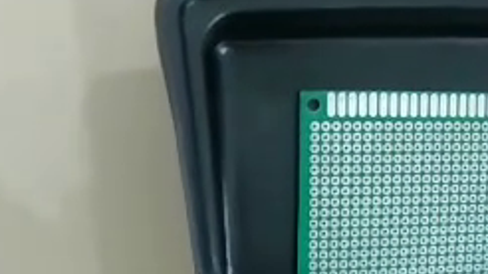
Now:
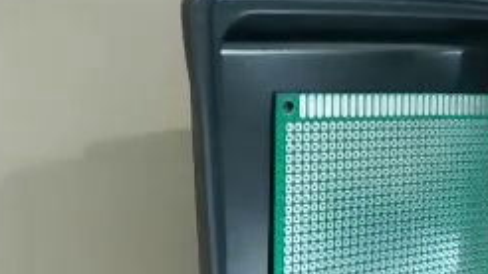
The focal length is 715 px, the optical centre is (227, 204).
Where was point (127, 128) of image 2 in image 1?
[107, 54]
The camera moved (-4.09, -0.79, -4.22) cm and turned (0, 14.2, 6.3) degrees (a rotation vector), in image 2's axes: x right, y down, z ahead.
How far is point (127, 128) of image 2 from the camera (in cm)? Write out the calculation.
Match in image 1: (107, 54)
Lens distortion: small
Corrected for the turn = (107, 54) rotated by (0, -14.2, -6.3) degrees = (-105, 67)
Shift in x = -105 - 127 = -232 px
Pixels from centre = -105 - 227 = -332 px
Depth = (focal length * move right - pixels from centre * move ahead) / shift = (715 * (-4.09) - (-332) * (-4.22)) / (-232) = (-2924.35 - 1401.04) / (-232) = -4325.39 / (-232) = 18.6 cm
